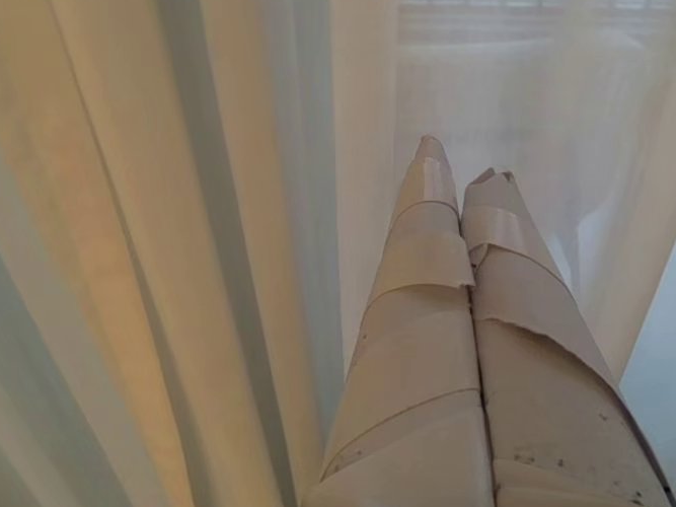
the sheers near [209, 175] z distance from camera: 46.8 cm
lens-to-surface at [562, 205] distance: 57.3 cm
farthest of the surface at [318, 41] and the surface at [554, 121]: the surface at [554, 121]
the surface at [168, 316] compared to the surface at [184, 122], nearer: the surface at [184, 122]
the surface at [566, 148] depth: 53.4 cm
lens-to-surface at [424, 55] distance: 48.0 cm
